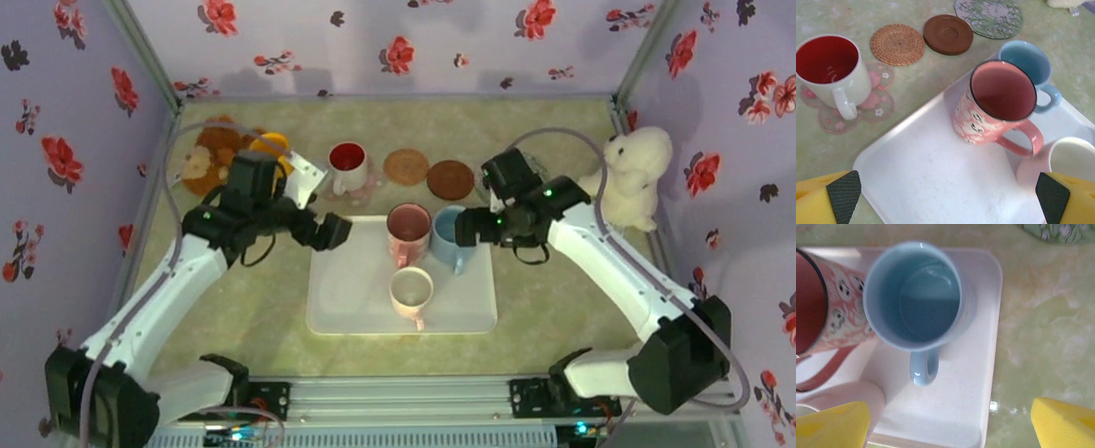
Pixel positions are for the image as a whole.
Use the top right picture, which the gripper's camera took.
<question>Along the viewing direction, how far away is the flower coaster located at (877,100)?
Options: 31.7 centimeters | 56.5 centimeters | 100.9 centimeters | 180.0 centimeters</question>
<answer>31.7 centimeters</answer>
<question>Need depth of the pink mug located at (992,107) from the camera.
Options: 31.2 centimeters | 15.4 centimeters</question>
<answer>31.2 centimeters</answer>
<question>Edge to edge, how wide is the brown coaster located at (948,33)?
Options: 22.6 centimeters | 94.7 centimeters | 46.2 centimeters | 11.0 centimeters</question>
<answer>11.0 centimeters</answer>
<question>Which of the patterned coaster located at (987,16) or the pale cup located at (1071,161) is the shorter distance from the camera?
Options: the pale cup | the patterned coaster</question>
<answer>the pale cup</answer>
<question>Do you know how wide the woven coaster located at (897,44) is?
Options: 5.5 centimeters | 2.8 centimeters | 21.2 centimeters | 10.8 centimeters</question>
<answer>10.8 centimeters</answer>
